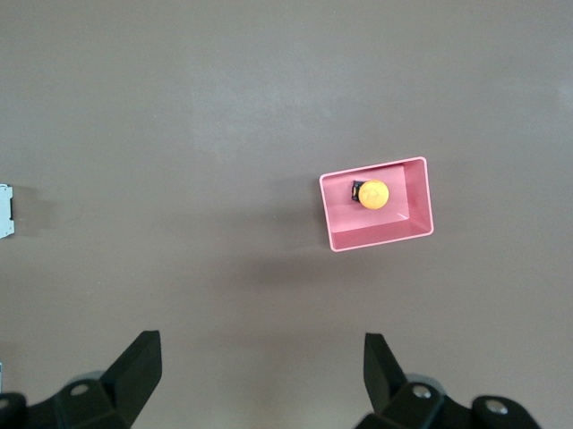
> Find the depth of the spot at pixel (237, 53). (Unit: cm)
Around 49.5 cm.
> Give me the depth of the spot at pixel (271, 235). (Unit: cm)
About 54.3 cm from the camera.
> camera distance: the spot at pixel (220, 67) less than the spot at pixel (543, 399)?
Yes
> how far away is the spot at pixel (517, 300) from the camera in this shot
(Unit: cm)
I'd say 56.8 cm.
> What's the depth of the spot at pixel (214, 267) in this frame (cm)?
Approximately 55.1 cm.
> I'd like the distance from the camera to the spot at pixel (266, 97). (Unit: cm)
That's 50.7 cm.
